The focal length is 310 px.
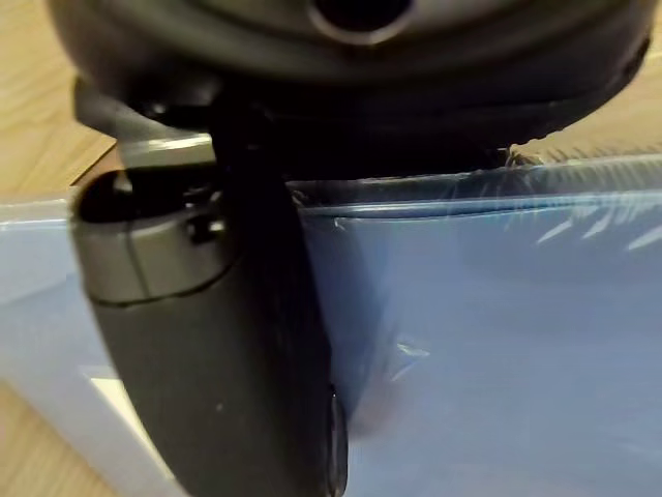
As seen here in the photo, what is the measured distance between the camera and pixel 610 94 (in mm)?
51

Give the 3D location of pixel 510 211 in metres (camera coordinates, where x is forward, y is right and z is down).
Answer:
(0.064, 0.036, -0.009)

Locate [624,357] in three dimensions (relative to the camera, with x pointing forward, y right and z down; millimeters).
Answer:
(81, 75, 27)

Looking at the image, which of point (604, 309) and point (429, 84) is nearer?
point (429, 84)

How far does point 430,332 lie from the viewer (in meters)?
0.084

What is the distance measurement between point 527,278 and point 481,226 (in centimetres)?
1.7

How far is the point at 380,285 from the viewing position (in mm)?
79

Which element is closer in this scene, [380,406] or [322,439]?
[322,439]

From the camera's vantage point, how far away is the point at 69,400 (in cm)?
15.1

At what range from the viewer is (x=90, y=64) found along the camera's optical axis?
0.155 feet

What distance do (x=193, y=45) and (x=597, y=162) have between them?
0.249 ft

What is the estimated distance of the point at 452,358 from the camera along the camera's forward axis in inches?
3.47

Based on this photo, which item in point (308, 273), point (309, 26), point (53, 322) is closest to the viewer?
point (309, 26)

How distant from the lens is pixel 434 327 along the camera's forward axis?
83mm

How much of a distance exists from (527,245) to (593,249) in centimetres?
1.3

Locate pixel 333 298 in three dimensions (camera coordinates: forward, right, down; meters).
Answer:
(0.082, -0.001, 0.012)

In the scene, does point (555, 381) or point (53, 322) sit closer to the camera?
point (555, 381)

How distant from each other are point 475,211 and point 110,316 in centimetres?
7.2

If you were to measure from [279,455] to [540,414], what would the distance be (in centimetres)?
8.2

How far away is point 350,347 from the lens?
9.0 centimetres

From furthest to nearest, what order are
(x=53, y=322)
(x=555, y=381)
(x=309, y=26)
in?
1. (x=53, y=322)
2. (x=555, y=381)
3. (x=309, y=26)

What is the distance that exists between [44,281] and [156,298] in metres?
0.093

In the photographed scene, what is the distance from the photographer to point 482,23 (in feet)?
0.123
